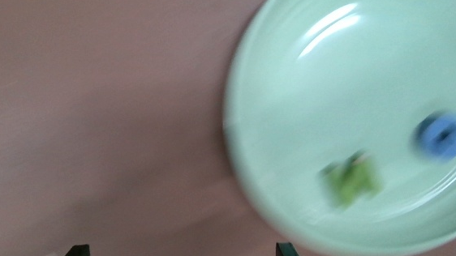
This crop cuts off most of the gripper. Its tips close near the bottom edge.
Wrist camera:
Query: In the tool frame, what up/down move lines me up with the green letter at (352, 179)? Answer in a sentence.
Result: It's 0.9 in up in the gripper's frame.
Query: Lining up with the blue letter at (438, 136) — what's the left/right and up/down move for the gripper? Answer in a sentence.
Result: Shift 6.7 in right and 2.1 in up.
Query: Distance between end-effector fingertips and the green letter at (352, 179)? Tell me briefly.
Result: Looks like 5.2 in.
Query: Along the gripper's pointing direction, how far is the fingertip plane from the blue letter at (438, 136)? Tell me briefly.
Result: About 2.1 in, forward only.
